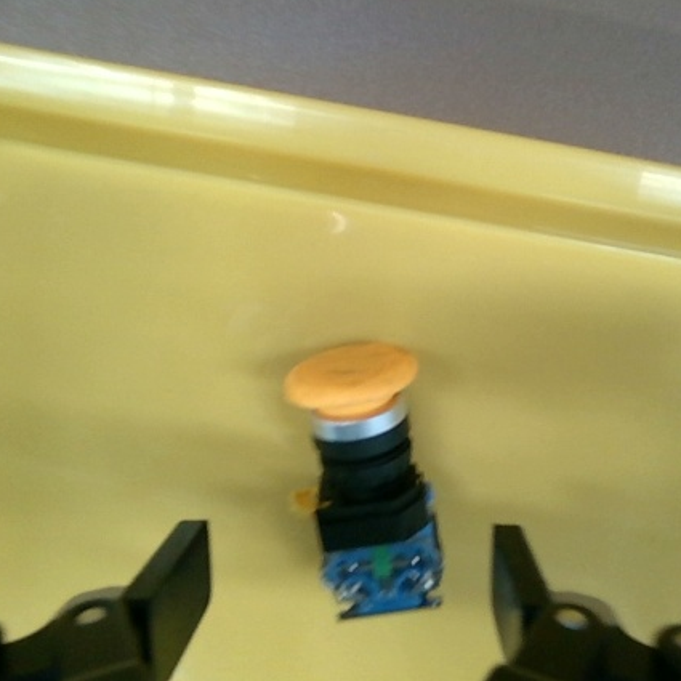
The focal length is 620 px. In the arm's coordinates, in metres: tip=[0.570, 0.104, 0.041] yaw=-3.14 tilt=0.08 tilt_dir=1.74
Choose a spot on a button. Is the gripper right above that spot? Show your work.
Button: pixel (359, 465)
Spot straight below the gripper: (358, 519)
Offset right in the picture ≈ 0.001 m
Offset up in the picture ≈ 0.017 m
Picture right, in the arm's axes = (cos(yaw), sin(yaw)) = (cos(-3.14), sin(-3.14)) = (-1.000, -0.002)
Picture up, in the arm's axes = (-sin(yaw), cos(yaw)) = (0.002, -1.000)
Move = offset right × picture right + offset up × picture up = 0.001 × (-1.000, -0.002) + 0.017 × (0.002, -1.000) = (-0.001, -0.017) m
Goal = tip + move = (0.570, 0.104) + (-0.001, -0.017) = (0.569, 0.087) m
Length of the move = √((-0.001)² + (-0.017)²) = 0.017 m
Lined up (within 0.02 m)? 0.017 < 0.02, so yes
